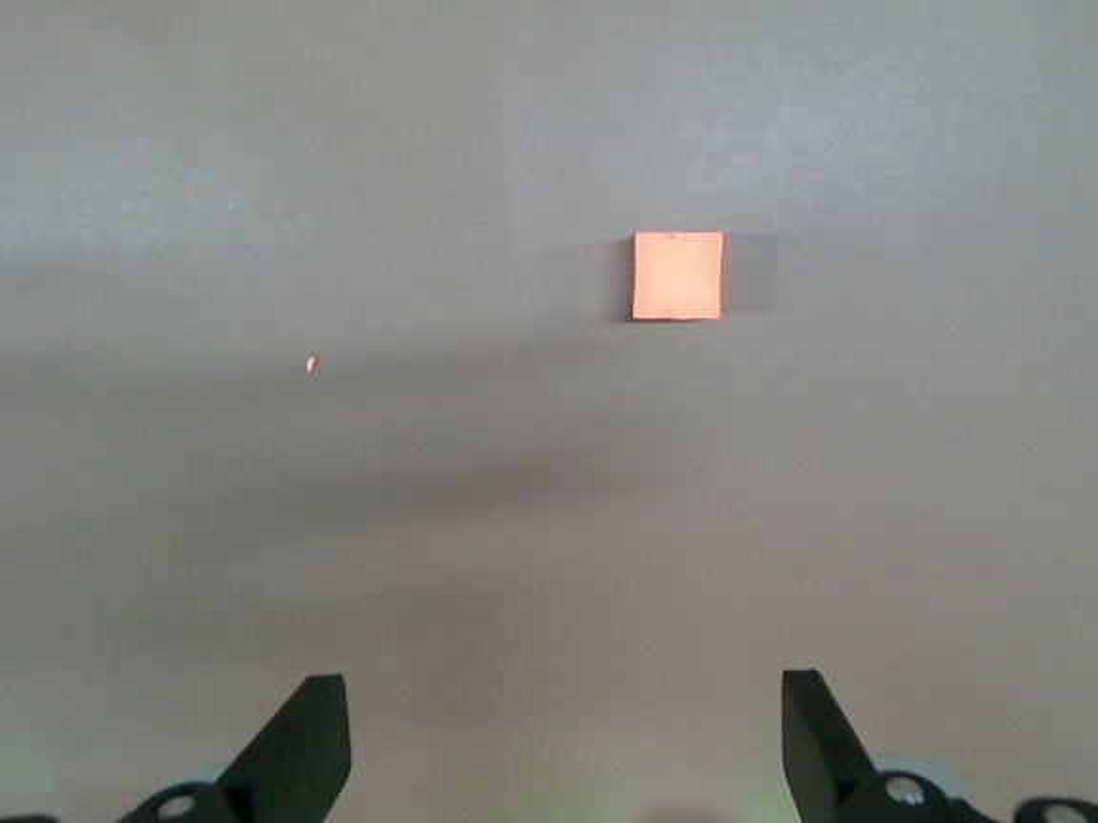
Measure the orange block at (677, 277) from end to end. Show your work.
Real size ≈ 6.2 cm
Edge pixels: (677, 233), (677, 319)
Apparent size = 319 − 233 = 86 px
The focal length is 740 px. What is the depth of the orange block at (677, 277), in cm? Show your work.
Depth = focal length × real size ÷ apparent size = 740 × 6.2 ÷ 86 = 53.3 cm
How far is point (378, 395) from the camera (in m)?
0.612
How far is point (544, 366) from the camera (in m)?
0.598
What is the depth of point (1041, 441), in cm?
58.7
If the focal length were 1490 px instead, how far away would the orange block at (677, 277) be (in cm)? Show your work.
Depth = focal length × real size ÷ apparent size = 1490 × 6.2 ÷ 86 = 107.4 cm
